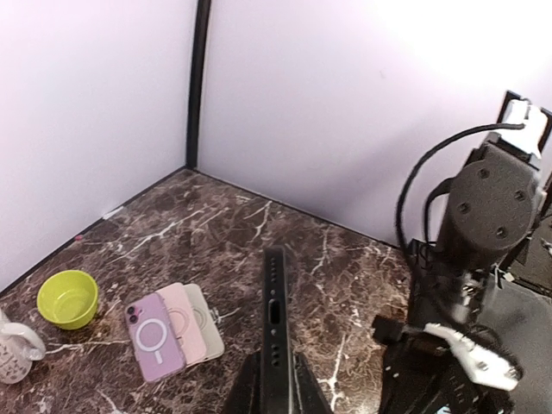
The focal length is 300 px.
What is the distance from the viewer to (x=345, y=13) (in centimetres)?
56.3

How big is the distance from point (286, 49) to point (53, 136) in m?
0.570

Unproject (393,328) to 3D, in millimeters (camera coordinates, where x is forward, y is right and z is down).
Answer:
(188, 90, 86)

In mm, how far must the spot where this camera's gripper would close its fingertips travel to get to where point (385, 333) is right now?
137

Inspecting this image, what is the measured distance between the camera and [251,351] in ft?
1.445

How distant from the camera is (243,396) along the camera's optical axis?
0.065 meters

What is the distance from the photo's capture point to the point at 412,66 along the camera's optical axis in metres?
0.558

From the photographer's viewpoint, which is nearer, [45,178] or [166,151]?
[45,178]

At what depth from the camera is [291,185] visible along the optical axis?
2.775 feet

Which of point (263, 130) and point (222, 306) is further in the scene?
point (263, 130)

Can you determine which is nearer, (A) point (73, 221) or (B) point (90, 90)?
(B) point (90, 90)

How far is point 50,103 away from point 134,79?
22.9cm

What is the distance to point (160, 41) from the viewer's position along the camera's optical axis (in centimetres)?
62.6

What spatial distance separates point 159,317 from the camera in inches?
16.82

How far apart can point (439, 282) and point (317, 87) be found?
602 millimetres

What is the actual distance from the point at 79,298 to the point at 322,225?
582 mm

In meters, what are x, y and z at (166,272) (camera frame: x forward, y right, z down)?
(0.546, -0.201, 0.125)

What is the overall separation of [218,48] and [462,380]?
86.1cm

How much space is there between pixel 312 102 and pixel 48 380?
0.797 metres

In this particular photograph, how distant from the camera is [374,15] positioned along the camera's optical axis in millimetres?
537

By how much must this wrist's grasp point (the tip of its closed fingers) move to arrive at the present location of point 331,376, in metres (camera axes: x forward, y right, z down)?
(0.325, 0.098, 0.217)

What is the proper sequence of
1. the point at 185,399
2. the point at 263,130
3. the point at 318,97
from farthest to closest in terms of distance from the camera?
the point at 263,130 > the point at 318,97 > the point at 185,399

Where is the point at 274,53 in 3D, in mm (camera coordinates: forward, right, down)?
(686, 15, -393)

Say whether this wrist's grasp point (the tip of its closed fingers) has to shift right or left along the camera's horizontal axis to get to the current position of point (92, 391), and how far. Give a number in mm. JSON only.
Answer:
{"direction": "left", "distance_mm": 261}

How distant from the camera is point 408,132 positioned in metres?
0.634

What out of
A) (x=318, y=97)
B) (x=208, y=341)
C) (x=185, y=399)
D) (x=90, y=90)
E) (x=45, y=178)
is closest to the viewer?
(x=185, y=399)

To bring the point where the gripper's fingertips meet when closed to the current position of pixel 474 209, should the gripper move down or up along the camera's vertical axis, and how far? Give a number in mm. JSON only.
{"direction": "up", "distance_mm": 53}
